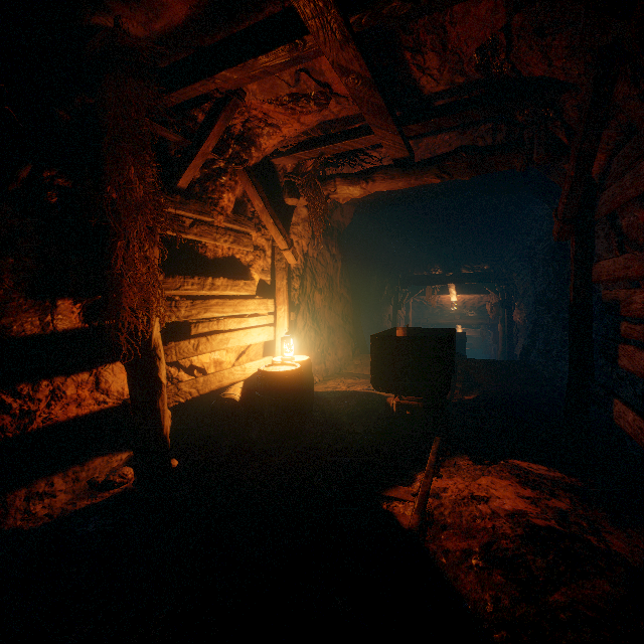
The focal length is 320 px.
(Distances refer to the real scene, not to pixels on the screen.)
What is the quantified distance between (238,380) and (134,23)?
13.5 feet

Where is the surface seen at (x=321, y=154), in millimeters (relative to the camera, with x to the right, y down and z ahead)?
(-7, -2480, 4766)

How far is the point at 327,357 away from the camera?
28.0 ft

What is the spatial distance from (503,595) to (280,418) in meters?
2.85

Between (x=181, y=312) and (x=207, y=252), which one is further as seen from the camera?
(x=207, y=252)

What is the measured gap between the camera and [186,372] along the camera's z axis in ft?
15.4

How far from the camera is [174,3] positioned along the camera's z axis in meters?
2.58

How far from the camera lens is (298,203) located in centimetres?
555

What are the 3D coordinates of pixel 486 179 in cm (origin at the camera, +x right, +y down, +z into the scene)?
(359, -311, 703)

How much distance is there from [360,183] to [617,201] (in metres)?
3.05

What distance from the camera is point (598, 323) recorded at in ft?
17.7

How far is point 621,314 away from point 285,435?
3859mm

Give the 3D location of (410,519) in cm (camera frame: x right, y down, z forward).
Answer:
(76, 170, 277)

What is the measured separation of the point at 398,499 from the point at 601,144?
13.7 feet

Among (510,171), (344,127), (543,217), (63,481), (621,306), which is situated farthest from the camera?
(543,217)

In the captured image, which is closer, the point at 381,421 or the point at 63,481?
the point at 63,481

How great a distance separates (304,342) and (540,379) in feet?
17.3

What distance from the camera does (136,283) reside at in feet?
9.72

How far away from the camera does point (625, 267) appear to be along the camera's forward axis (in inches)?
112

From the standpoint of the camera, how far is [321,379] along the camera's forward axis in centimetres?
797

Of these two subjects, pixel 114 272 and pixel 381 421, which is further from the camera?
pixel 381 421

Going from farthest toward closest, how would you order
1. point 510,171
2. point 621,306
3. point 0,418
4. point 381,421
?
point 510,171, point 381,421, point 621,306, point 0,418

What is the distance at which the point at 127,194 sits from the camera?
286 cm
